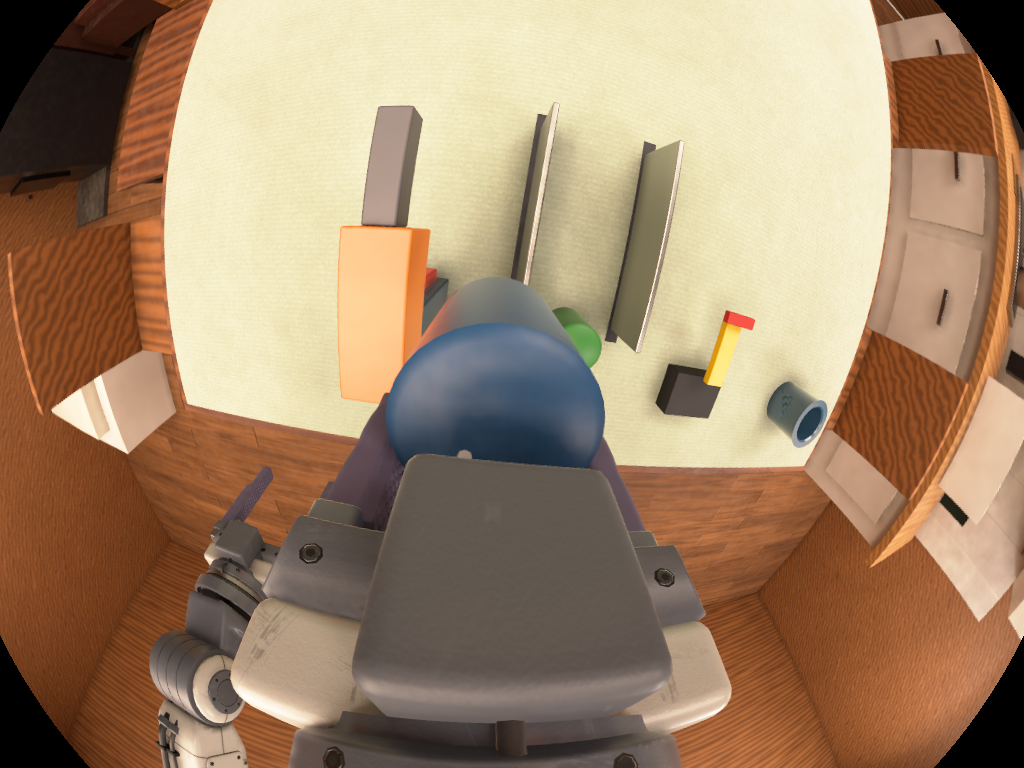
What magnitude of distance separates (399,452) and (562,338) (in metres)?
0.054

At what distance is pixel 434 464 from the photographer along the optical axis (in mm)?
47

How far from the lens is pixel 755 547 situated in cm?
208.8

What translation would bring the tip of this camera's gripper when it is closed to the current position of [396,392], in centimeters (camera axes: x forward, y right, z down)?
(-8.5, -1.8, 0.3)

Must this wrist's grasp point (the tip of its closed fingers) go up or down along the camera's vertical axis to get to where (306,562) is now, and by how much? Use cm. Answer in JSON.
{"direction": "down", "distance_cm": 3.2}

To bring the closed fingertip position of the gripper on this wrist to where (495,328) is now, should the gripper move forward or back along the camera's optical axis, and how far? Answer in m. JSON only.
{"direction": "back", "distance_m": 0.090}

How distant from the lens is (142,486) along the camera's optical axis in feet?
5.292

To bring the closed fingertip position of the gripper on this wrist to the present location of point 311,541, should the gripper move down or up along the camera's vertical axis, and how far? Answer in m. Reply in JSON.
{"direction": "down", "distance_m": 0.030}

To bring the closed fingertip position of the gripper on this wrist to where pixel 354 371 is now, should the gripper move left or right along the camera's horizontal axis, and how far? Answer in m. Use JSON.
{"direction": "left", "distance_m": 0.097}

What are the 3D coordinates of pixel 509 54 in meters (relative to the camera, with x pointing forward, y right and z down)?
(0.291, -0.003, -0.414)

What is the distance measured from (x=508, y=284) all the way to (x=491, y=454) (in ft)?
0.246

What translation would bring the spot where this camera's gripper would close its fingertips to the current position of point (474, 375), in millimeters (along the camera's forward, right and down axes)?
(-88, 2, -1)

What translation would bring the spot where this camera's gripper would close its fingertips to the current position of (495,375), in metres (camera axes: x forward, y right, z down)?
(-0.087, 0.007, -0.001)

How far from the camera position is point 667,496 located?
169.4 centimetres

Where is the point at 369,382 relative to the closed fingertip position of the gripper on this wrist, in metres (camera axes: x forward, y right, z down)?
(0.054, -0.087, 0.000)

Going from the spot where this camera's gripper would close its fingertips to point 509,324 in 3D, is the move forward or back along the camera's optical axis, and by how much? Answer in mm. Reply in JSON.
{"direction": "back", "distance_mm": 90}

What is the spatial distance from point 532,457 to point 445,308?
0.062m

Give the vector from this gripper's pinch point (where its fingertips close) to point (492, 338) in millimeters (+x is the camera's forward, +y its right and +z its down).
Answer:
(-91, 6, -10)

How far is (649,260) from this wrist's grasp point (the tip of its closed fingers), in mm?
281

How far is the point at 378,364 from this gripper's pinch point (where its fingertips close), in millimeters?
93
